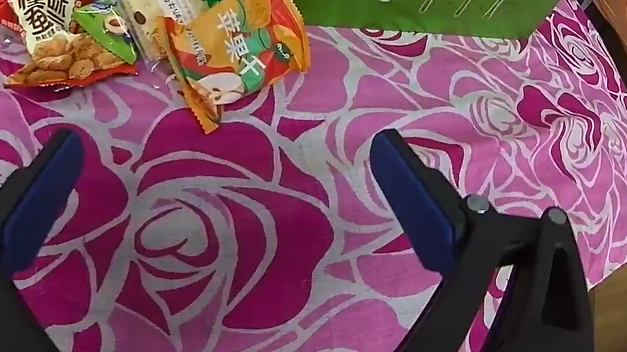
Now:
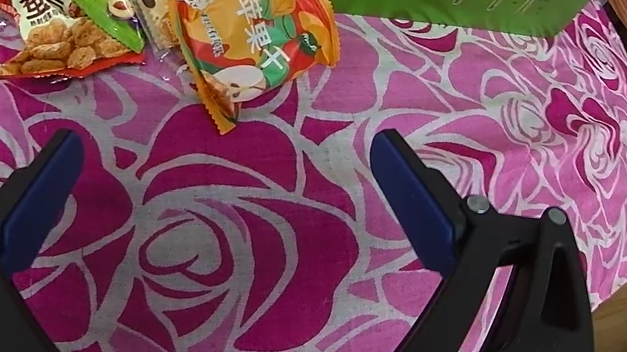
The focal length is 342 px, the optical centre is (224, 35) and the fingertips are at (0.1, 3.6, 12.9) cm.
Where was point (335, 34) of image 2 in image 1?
[306, 43]
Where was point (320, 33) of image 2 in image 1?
[293, 43]
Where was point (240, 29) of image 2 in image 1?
[220, 41]
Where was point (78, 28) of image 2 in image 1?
[78, 42]
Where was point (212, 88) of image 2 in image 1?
[196, 93]
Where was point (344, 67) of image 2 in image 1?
[317, 72]
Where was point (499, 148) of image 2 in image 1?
[466, 140]
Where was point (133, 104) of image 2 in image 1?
[128, 109]
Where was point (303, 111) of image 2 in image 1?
[279, 112]
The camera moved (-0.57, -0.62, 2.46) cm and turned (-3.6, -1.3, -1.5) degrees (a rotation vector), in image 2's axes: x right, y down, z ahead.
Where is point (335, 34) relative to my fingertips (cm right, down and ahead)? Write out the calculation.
Match in image 1: (306, 43)
Lens distortion: too large to triangulate
Depth by eye ≈ 18.5 cm
Right of the camera ≈ 6.3 cm
Down from the camera ≈ 0.0 cm
From the fingertips = (right, down, depth) − fingertips = (6.3, 0.0, 18.5) − (0.1, 3.6, 12.9) = (6.2, -3.6, 5.6) cm
Between the fingers? no
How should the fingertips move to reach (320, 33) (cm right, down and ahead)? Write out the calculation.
Match in image 1: (293, 43)
Lens distortion: too large to triangulate
Depth by eye ≈ 18.6 cm
Right of the camera ≈ 5.4 cm
Down from the camera ≈ -0.1 cm
From the fingertips = (right, down, depth) − fingertips = (5.4, -0.1, 18.6) − (0.1, 3.6, 12.9) = (5.3, -3.7, 5.7) cm
Between the fingers? no
